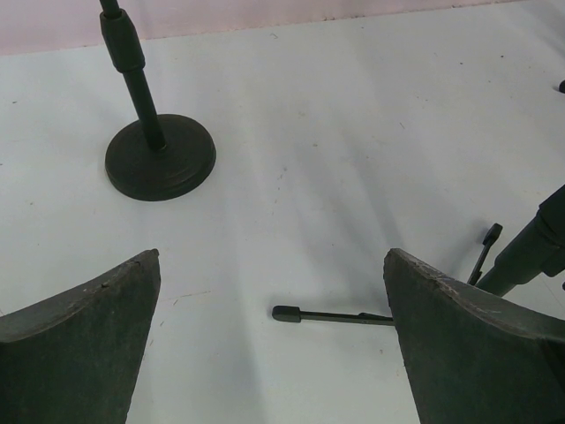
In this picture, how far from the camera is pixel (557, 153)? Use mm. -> 406 mm
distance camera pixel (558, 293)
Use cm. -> 31.1 cm
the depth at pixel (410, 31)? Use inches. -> 21.6 in
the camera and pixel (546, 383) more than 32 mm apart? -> yes
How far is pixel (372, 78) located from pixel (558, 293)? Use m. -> 0.310 m
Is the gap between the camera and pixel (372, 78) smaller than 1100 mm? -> yes
